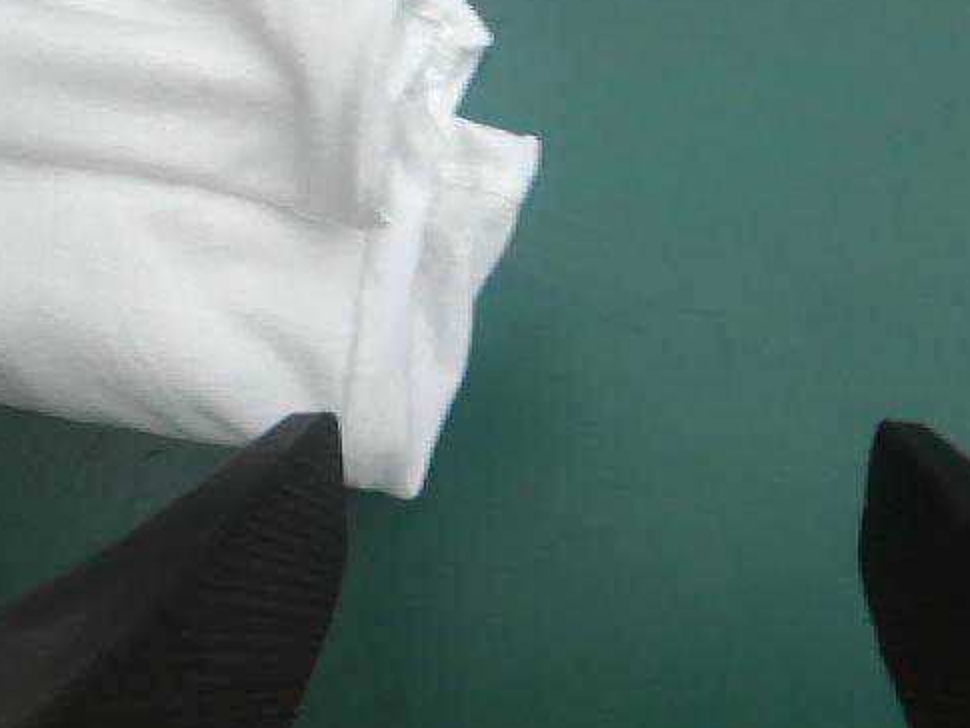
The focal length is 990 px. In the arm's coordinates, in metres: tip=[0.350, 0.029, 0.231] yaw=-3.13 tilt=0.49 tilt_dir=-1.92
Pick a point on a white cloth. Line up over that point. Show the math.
White cloth: pixel (147, 289)
Spot straight below the gripper: (493, 393)
Offset right in the image: about -0.083 m
Offset up in the image: about 0.026 m
Image right, in the arm's axes = (cos(yaw), sin(yaw)) = (cos(-3.13), sin(-3.13)) = (-1.000, -0.012)
Image up, in the arm's axes = (-sin(yaw), cos(yaw)) = (0.012, -1.000)
Move = offset right * image right + offset up * image up = -0.083 * (-1.000, -0.012) + 0.026 * (0.012, -1.000) = (0.083, -0.025) m
New position = tip + move = (0.350, 0.029) + (0.083, -0.025) = (0.433, 0.004) m
Length of the move = sqrt(0.083^2 + (-0.025)^2) = 0.087 m
Lined up before the move (within 0.02 m)? 0.087 >= 0.02, so no
